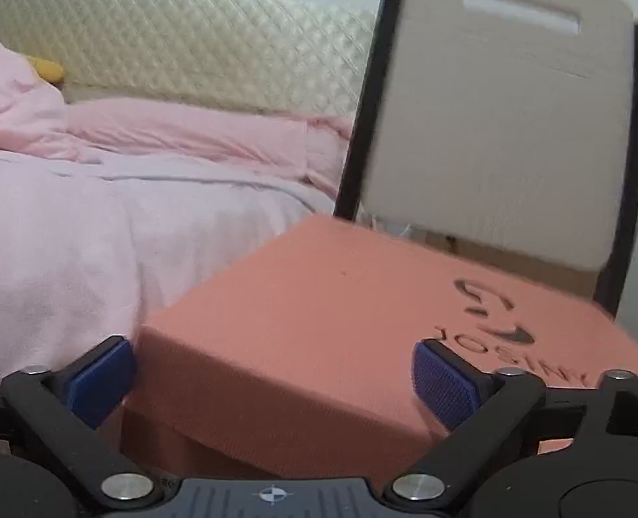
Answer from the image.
Guess how far pixel (504, 217) is from the lens. Answer in metres. Answer in a sentence.
In camera coordinates, pixel (504, 217) has a depth of 0.497 m.
Pixel (58, 215) closer than pixel (146, 141)?
yes
Measure pixel (146, 141) to pixel (147, 59), straight line. Answer in metres. Answer in a sentence.
The distance separating pixel (146, 141) and pixel (147, 59) is roughly 0.479 m.
I want to know how far pixel (68, 43) is from the camera. Answer in metres. Answer in a sentence.
From the lens, pixel (68, 43) is about 1.268 m away.
Of pixel (18, 119) and pixel (179, 383), which lies nearer to the camera? Answer in a sentence.
Of the two, pixel (18, 119) and pixel (179, 383), the one nearest the camera is pixel (179, 383).
Determine whether pixel (147, 59) is positioned at a distance of less than 2 m from the camera.
yes
For the log: distance between pixel (68, 43) and pixel (18, 119) (metres)? Answer in a sentence.
In the real scene, pixel (68, 43) and pixel (18, 119) are separated by 0.955 m, point to point.
